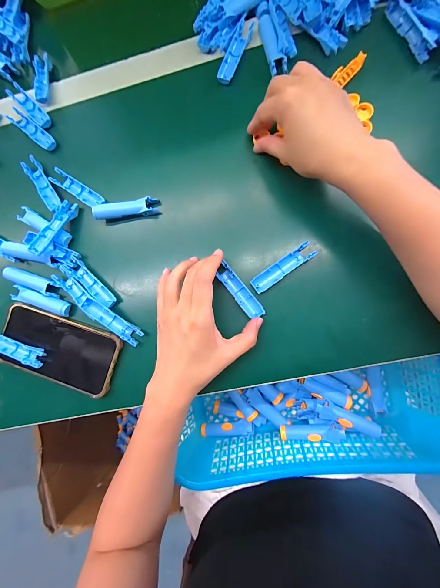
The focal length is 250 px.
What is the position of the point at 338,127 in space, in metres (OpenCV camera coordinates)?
(0.099, -0.139, 0.206)

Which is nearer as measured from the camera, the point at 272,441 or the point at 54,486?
the point at 272,441

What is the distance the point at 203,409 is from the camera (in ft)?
1.301

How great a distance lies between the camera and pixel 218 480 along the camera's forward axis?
0.313 meters

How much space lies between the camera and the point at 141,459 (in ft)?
0.849

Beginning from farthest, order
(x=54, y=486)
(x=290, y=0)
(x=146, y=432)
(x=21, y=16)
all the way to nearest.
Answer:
(x=54, y=486), (x=21, y=16), (x=290, y=0), (x=146, y=432)

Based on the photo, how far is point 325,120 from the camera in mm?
207

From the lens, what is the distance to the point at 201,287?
0.234m

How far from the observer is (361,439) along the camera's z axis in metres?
0.322

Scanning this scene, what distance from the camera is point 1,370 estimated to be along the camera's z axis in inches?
12.36

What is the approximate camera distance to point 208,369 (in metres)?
0.244

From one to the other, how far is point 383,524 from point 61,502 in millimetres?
737

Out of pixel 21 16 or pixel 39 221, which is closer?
pixel 39 221

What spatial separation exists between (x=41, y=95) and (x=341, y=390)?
56.9 cm

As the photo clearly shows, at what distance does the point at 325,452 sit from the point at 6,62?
681 millimetres

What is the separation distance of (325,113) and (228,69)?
6.60 inches

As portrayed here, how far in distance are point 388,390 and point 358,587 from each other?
21.8 centimetres

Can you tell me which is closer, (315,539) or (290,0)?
(315,539)

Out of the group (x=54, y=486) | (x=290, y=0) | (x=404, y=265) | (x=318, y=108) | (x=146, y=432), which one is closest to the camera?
(x=318, y=108)

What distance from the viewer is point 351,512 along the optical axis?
262mm

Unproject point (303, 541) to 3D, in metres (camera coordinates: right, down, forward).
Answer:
(0.085, 0.252, 0.251)

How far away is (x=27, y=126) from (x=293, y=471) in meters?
0.560

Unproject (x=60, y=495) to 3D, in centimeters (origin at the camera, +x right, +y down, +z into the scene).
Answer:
(-40.3, 50.8, 62.1)
